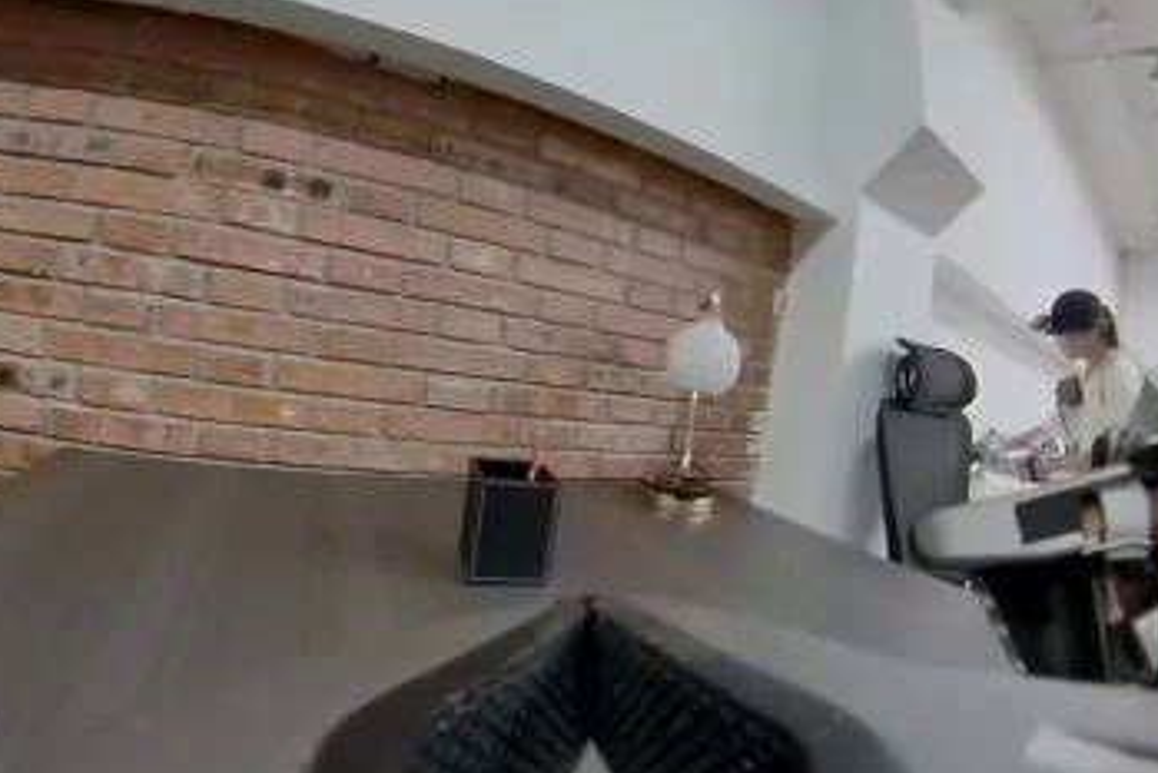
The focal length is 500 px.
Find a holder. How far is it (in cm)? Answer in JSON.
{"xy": [506, 515], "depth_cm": 48.9}
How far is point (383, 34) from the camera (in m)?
0.627
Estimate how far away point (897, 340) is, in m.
1.063
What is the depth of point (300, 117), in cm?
68.3
